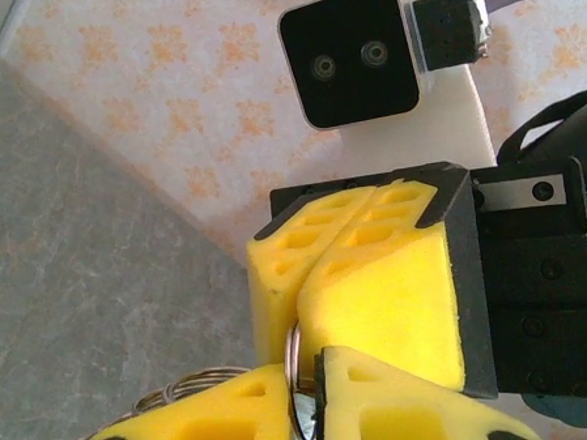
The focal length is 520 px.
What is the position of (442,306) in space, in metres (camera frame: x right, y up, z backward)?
(0.030, -0.017, -0.104)

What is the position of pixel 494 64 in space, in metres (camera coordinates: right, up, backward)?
(0.223, 0.172, -0.555)

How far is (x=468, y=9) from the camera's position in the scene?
151 millimetres

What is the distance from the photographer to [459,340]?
10.7 centimetres

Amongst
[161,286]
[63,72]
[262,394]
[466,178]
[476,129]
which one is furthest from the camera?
[63,72]

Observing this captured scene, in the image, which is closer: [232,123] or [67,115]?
[232,123]

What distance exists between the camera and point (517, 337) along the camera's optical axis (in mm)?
151

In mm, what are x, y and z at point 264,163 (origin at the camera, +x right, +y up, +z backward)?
(-38, 74, -673)

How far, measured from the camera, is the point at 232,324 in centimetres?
61.8

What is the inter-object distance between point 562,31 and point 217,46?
0.388 m

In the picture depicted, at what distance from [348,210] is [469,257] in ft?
0.105

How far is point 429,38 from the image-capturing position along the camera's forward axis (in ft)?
0.521

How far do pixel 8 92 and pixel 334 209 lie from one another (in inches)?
24.48

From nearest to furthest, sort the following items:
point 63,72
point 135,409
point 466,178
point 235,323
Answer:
point 466,178 < point 135,409 < point 235,323 < point 63,72

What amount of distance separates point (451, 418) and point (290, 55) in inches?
5.12

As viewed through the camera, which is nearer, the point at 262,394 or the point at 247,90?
the point at 262,394

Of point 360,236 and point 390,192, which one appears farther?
point 390,192

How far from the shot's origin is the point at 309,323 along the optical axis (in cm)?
9.4

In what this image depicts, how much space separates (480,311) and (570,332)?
39mm

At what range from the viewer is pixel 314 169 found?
2.171ft

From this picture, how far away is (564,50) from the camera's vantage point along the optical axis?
0.532m

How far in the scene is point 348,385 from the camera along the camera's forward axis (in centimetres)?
7.9

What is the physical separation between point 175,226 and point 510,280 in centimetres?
55.5
